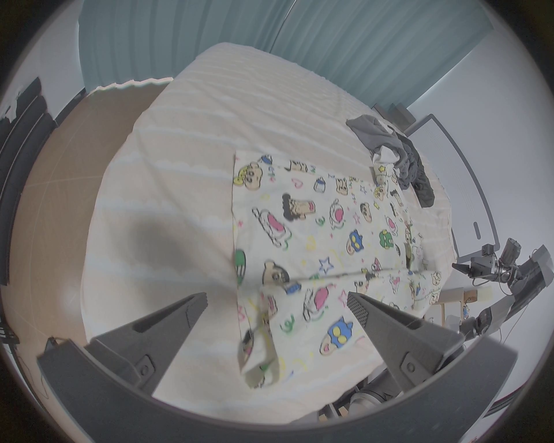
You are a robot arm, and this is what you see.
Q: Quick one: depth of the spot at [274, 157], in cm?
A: Around 24.7 cm.
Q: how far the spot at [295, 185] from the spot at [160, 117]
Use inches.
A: Just about 11.4 in.
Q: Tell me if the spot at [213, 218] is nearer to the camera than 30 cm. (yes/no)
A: Yes.
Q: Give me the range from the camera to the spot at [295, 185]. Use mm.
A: About 246 mm from the camera.
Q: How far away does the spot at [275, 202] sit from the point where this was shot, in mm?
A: The camera is 216 mm from the spot at [275, 202].
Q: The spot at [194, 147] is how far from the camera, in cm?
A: The depth is 20.6 cm.
